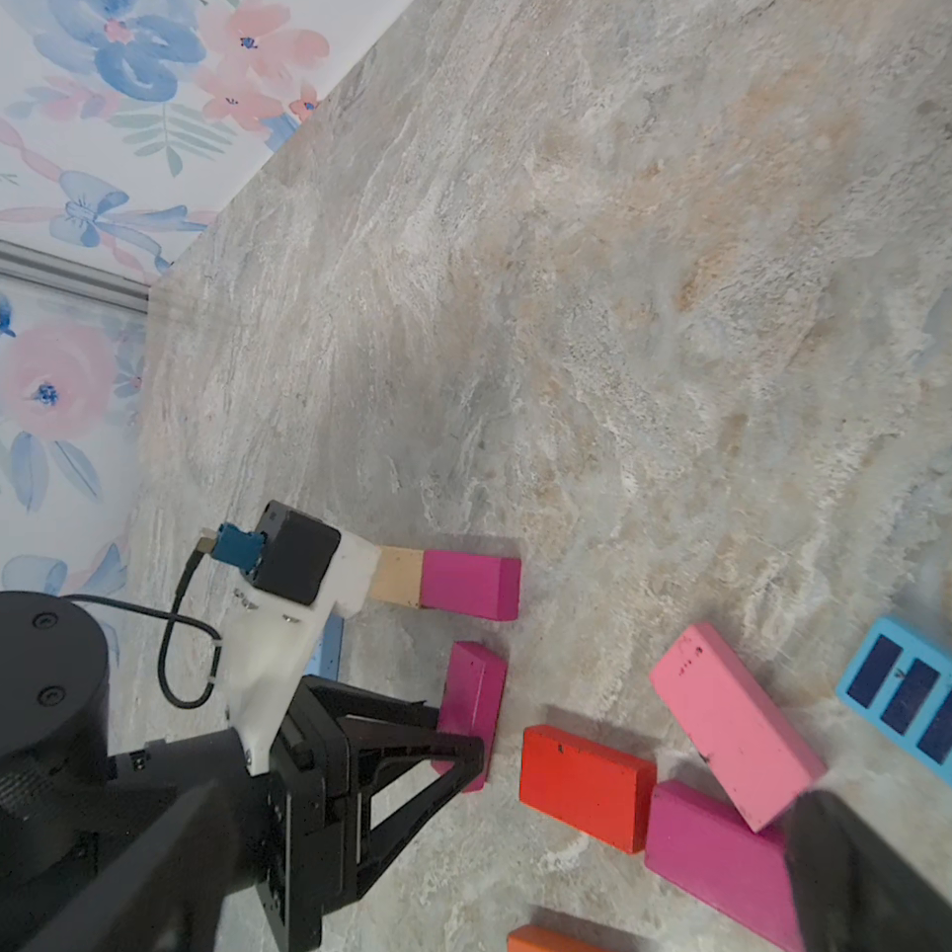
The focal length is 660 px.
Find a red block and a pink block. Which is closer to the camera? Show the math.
Red block: pixel (585, 784), depth ≈ 27.4 cm
Pink block: pixel (750, 743), depth ≈ 23.0 cm
Comparison: 23.0 < 27.4
Answer: pink block
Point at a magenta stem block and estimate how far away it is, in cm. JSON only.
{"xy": [473, 587], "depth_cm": 33.6}
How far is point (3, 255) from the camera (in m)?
0.779
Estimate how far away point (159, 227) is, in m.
0.769
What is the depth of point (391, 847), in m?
0.282
